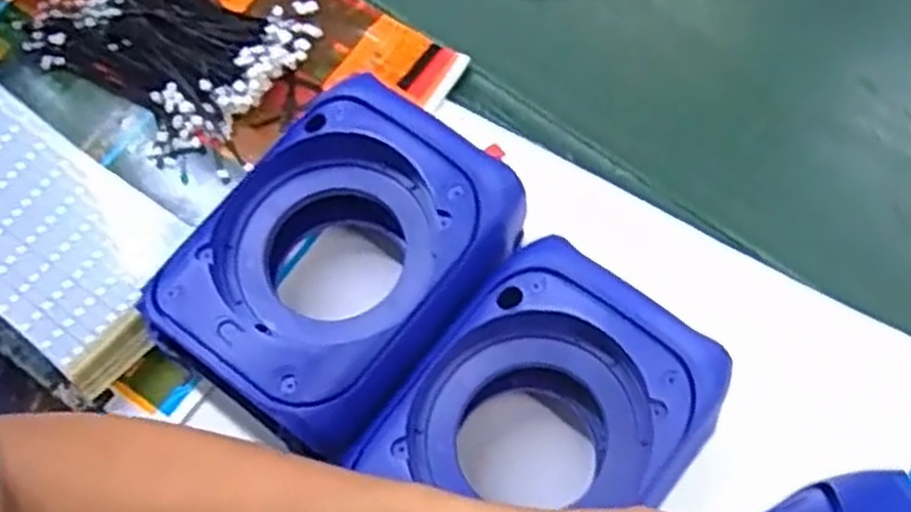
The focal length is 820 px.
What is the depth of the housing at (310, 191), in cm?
56.2
